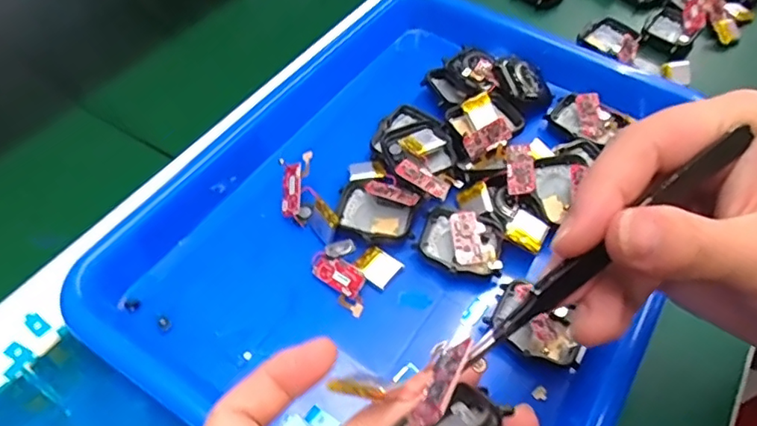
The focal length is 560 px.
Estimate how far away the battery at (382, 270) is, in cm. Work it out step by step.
Edges: (364, 252), (392, 278)
Real size ≈ 2.1 cm
Apparent size = √((392 − 364)² + (278 − 252)²) = 38 px
Depth = focal length × real size ÷ apparent size = 560 × 2.1 ÷ 38 = 30.9 cm
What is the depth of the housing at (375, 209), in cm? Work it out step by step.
Edges: (337, 210), (415, 210)
Real size ≈ 4.4 cm
Apparent size = 415 − 337 = 78 px
Depth = focal length × real size ÷ apparent size = 560 × 4.4 ÷ 78 = 31.6 cm
